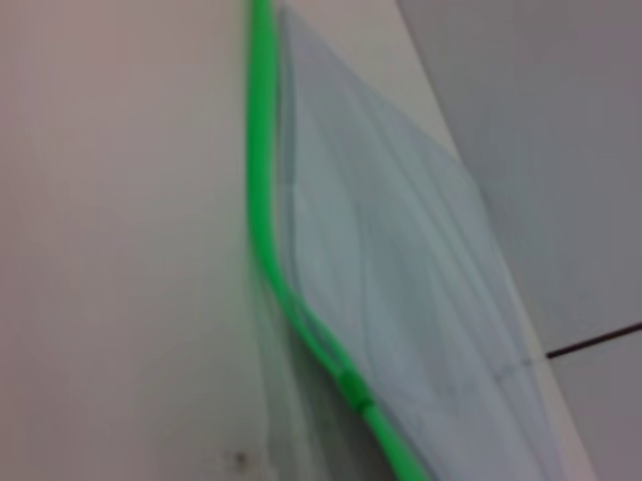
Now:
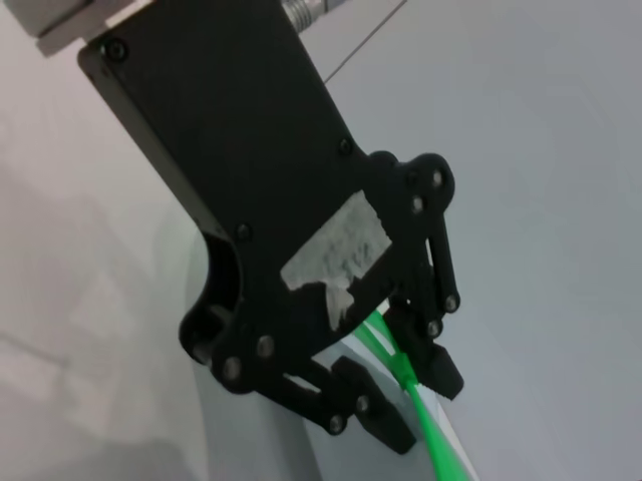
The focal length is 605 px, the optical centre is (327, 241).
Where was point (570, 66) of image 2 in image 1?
out of view
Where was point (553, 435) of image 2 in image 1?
[613, 267]
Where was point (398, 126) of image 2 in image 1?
out of view
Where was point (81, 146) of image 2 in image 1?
out of view
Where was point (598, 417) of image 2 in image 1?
out of view
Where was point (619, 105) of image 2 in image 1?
out of view
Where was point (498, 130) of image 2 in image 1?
out of view
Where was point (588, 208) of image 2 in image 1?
out of view
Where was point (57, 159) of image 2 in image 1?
out of view
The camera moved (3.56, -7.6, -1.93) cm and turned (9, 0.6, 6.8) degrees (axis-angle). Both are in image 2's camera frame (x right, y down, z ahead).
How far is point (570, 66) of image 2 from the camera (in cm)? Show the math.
Match in image 1: out of view, so can't triangulate
Depth ≈ 44.8 cm
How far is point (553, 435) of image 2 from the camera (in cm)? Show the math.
Match in image 1: (613, 267)
Lens distortion: small
Without the rotation = (613, 267) rotated by (-9, -0.6, -6.8) degrees = (616, 329)
Disparity in y = 329 - 435 = -106 px
Pixels from centre = 329 - 241 = 88 px
Depth = (focal length × move down - pixels from centre × move ahead) / disparity = (605 × (-7.6) - 88 × (-1.93)) / (-106) = (-4598 - (-169.84)) / (-106) = -4428.16 / (-106) = 41.8 cm
